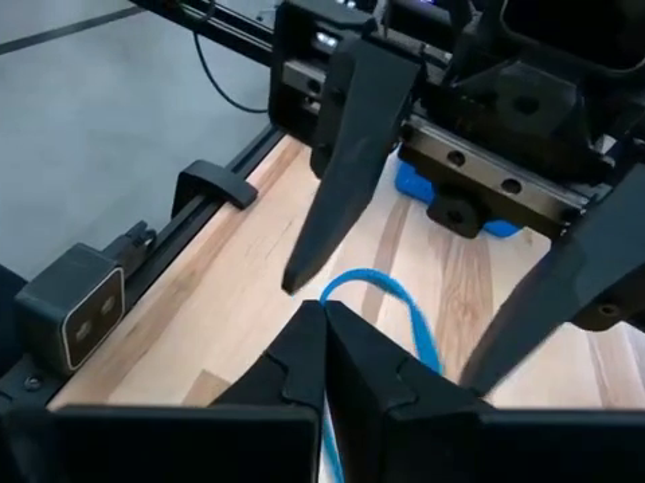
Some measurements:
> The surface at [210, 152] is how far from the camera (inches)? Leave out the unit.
69.9
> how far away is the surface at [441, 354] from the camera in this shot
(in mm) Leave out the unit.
315
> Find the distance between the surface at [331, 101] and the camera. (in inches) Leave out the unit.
6.1
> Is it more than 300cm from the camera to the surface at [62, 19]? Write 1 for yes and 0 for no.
0
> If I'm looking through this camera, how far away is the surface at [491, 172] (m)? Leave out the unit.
0.152
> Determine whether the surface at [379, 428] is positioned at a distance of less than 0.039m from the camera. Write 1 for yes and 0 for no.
0
